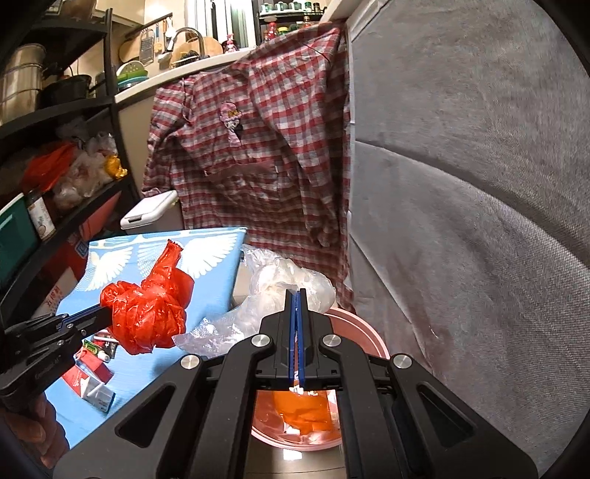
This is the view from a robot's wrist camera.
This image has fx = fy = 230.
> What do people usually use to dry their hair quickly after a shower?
A hair dryer
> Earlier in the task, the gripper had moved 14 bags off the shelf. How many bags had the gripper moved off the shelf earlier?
14 bags
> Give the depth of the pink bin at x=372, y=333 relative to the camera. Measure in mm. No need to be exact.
About 324 millimetres.
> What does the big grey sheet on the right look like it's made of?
It looks like a woven or textured fabric.
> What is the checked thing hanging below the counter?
A plaid garment, like an apron or shirt
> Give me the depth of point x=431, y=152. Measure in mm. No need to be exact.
About 168 millimetres.
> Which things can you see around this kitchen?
I can see black shelves with pots, a faucet, a cutting board, plastic bags, a round tub and a small table covered in blue.
